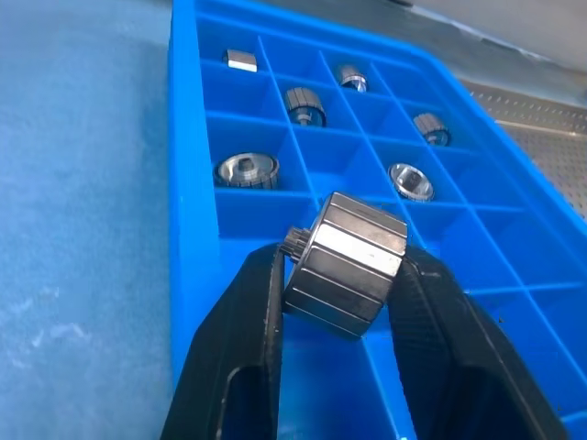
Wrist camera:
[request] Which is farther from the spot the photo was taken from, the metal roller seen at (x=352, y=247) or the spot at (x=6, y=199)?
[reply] My answer is the spot at (x=6, y=199).
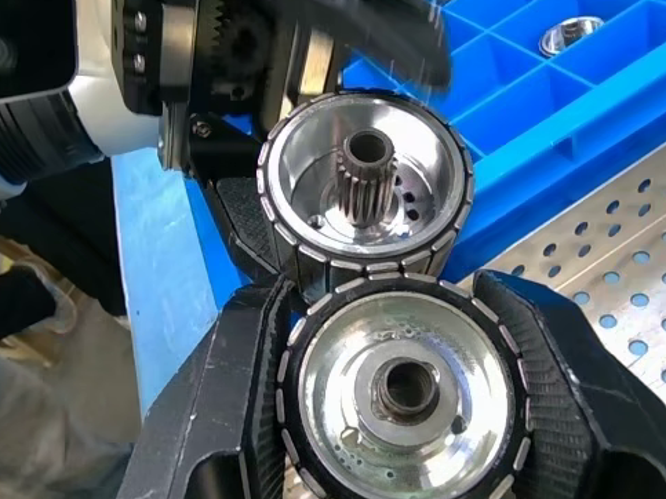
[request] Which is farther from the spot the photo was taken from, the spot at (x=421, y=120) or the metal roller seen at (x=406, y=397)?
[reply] My answer is the spot at (x=421, y=120).
